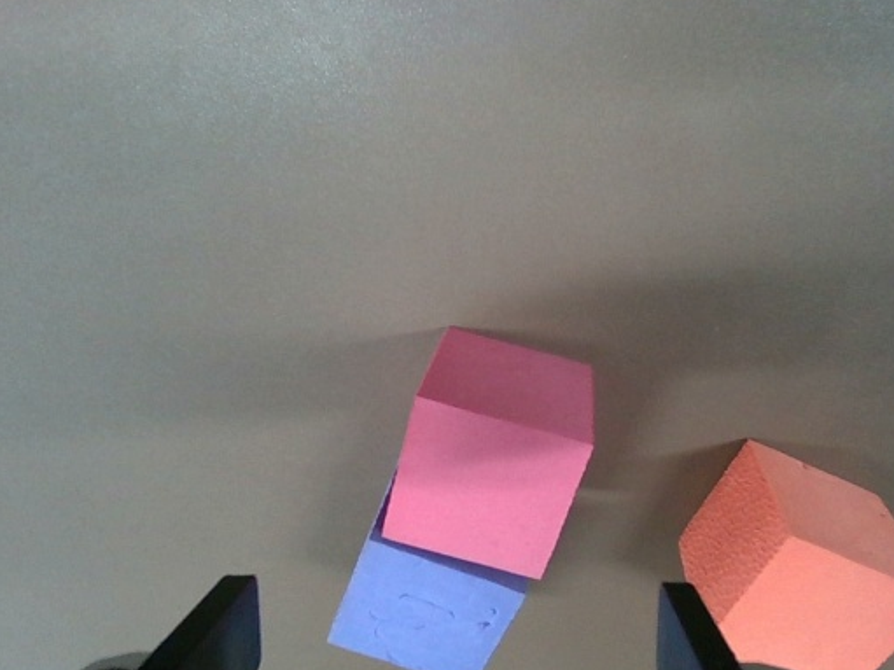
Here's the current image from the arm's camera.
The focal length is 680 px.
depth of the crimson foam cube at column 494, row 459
About 22.2 cm

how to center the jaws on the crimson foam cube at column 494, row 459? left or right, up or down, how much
Right by 0.8 cm; up by 2.4 cm

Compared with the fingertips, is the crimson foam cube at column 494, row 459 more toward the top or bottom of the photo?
Top

